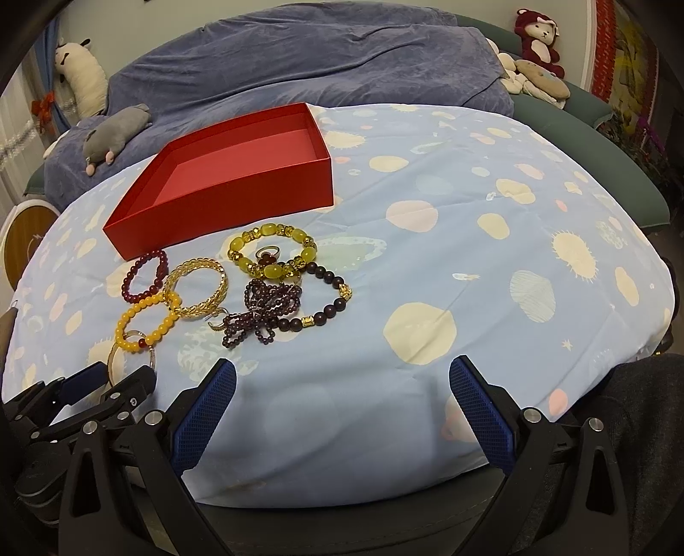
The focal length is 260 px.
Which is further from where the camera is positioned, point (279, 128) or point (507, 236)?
point (279, 128)

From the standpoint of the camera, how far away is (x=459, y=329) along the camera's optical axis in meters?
0.16

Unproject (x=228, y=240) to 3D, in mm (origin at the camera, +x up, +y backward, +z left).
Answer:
(42, -220, 104)

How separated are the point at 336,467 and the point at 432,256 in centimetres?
15.8

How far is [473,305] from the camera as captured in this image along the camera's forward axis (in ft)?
0.54

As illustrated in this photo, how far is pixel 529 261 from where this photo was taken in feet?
0.61

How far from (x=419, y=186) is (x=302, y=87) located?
0.89 meters

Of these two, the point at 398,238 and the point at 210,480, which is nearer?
the point at 210,480

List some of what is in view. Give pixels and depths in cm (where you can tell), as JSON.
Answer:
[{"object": "ring", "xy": [268, 255]}, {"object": "empty red box", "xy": [222, 201], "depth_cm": 20.5}]

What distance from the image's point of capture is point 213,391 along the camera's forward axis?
9.0 centimetres

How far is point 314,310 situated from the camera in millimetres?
173

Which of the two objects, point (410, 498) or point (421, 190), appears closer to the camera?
point (410, 498)

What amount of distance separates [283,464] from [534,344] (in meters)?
0.17

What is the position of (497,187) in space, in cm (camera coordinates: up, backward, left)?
(11.6, -25.4, -17.9)

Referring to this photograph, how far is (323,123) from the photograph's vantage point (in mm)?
367

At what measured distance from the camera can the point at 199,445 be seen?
0.232 ft

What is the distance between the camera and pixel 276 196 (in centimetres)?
21.4

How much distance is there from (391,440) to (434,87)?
1.16 meters
